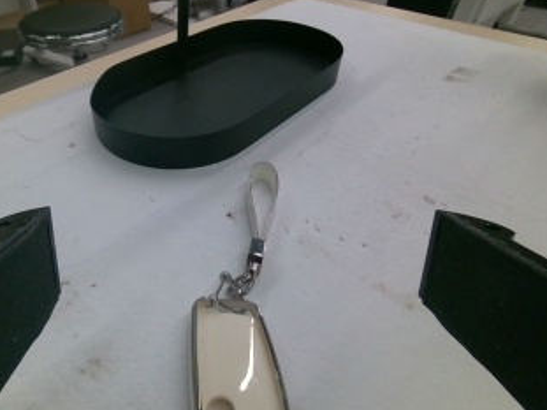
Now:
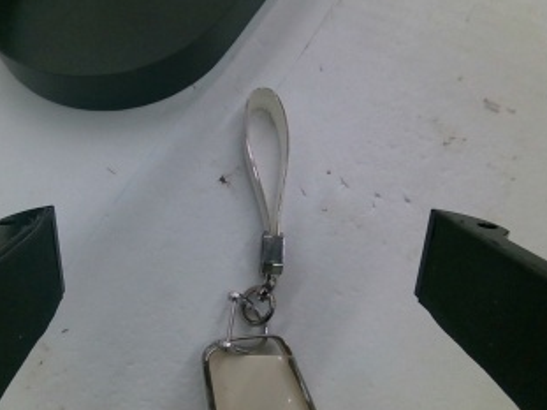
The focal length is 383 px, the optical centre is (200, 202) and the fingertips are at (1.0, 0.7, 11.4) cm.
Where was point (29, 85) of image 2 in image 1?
[109, 147]
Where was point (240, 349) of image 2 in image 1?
[222, 306]
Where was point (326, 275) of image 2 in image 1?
[297, 279]
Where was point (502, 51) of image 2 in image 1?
[437, 172]
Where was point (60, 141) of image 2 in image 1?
[121, 180]
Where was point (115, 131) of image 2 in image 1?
[159, 179]
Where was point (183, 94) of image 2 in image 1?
[211, 167]
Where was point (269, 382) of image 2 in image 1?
[242, 334]
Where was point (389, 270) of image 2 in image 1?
[346, 284]
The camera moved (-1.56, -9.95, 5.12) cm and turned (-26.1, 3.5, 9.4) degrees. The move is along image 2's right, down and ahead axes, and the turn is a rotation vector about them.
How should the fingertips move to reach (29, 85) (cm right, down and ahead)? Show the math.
Same point in image 1: (109, 147)
Lens distortion: small
With the camera's turn undone = (109, 147) rotated by (26.1, -3.5, -9.4) degrees = (38, -38)
Shift in y = -38 - 85 = -123 px
Pixels from centre = -38 - 202 = -240 px
Depth = (focal length × move down - pixels from centre × move ahead) / shift = (383 × (-9.95) - (-240) × 5.12) / (-123) = (-3810.85 - (-1228.8)) / (-123) = -2582.05 / (-123) = 21.0 cm
Right of the camera ≈ -9.5 cm
Down from the camera ≈ -6.5 cm
From the fingertips = (right, down, depth) - fingertips = (-9.5, -6.5, 21.0) - (1.0, 0.7, 11.4) = (-10.5, -7.2, 9.6) cm
Would closing now pinch that exact spot? no
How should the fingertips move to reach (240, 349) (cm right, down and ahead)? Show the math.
Same point in image 1: (222, 306)
Lens distortion: small
With the camera's turn undone = (222, 306) rotated by (26.1, -3.5, -9.4) degrees = (200, 126)
Shift in y = 126 - 349 = -223 px
Pixels from centre = 126 - 202 = -76 px
Depth = (focal length × move down - pixels from centre × move ahead) / shift = (383 × (-9.95) - (-76) × 5.12) / (-223) = (-3810.85 - (-389.12)) / (-223) = -3421.73 / (-223) = 15.3 cm
Right of the camera = (x - centre x) × depth / focal length = (240 - 200) × 15.3 / 383 = 1.6 cm
Down from the camera = (y - centre y) × depth / focal length = (349 - 202) × 15.3 / 383 = 5.9 cm
From the fingertips = (right, down, depth) - fingertips = (1.6, 5.9, 15.3) - (1.0, 0.7, 11.4) = (0.6, 5.2, 3.9) cm
Would closing now pinch that exact spot? no
